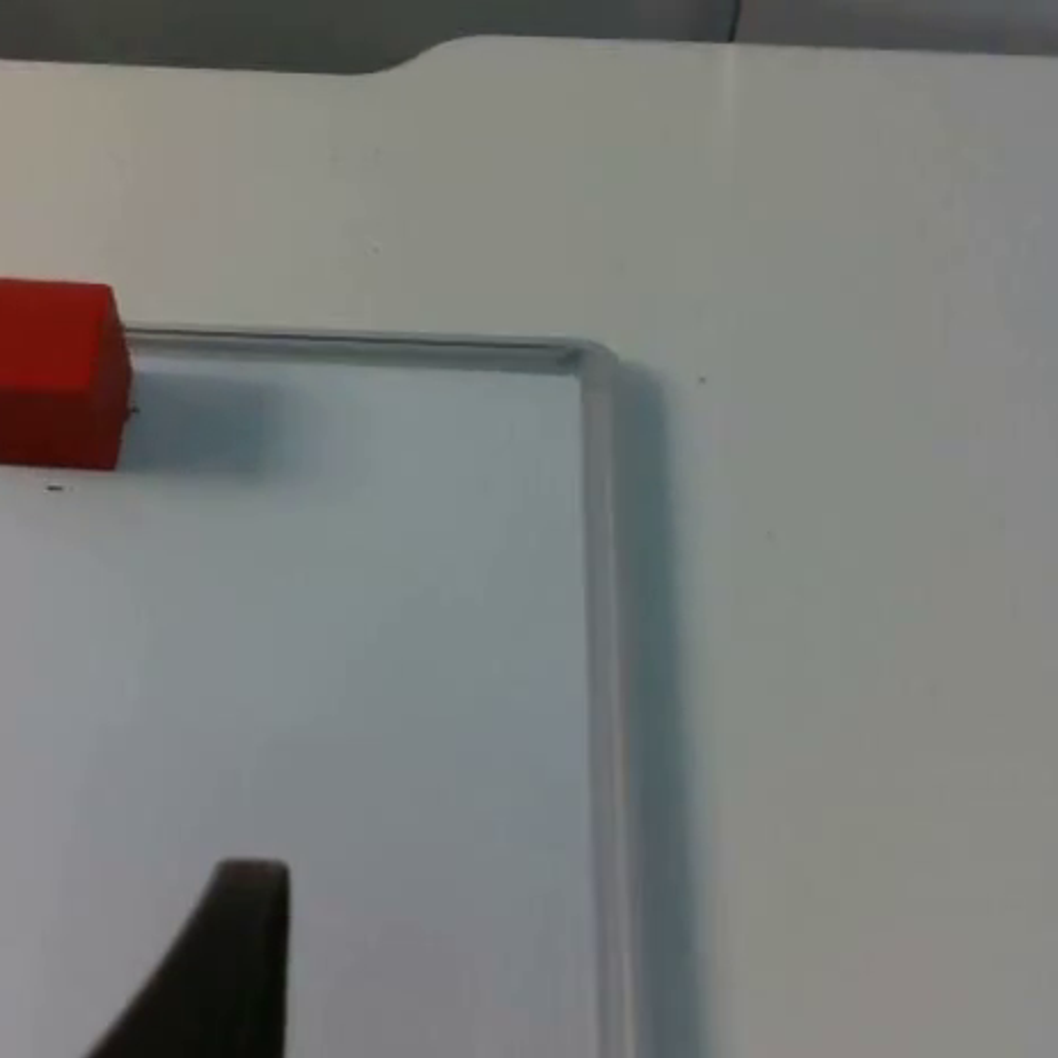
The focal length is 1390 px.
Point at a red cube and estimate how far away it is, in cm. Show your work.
Position in the image: (42, 365)
Edge pixels: (39, 466), (50, 283)
Apparent size = sqrt((50 - 39)^2 + (466 - 283)^2) = 183 px
True size ≈ 6.8 cm
Distance from the camera = focal length * true size / apparent size = 1390 * 6.8 / 183 = 51.7 cm
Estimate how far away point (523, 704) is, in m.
0.480
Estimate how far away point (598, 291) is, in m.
0.569
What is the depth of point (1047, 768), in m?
0.463
